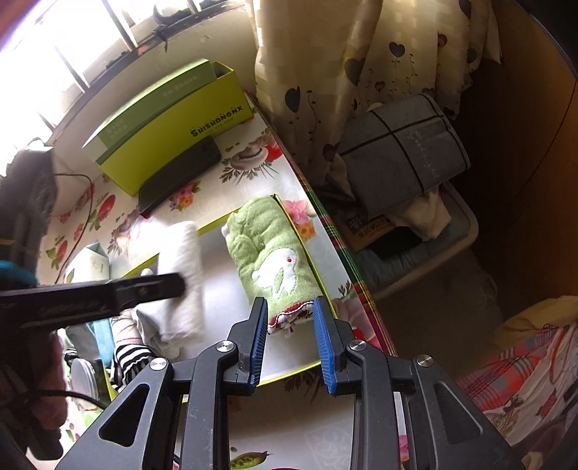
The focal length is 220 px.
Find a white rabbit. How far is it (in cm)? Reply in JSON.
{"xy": [274, 255], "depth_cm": 16.8}
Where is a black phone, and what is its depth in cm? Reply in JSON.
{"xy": [177, 173], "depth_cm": 30.6}
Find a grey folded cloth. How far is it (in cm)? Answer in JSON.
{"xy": [401, 148], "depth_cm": 41.5}
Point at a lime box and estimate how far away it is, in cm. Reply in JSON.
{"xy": [169, 122], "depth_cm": 27.4}
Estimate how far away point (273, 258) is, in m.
0.167
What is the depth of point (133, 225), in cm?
30.1
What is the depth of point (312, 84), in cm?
29.6
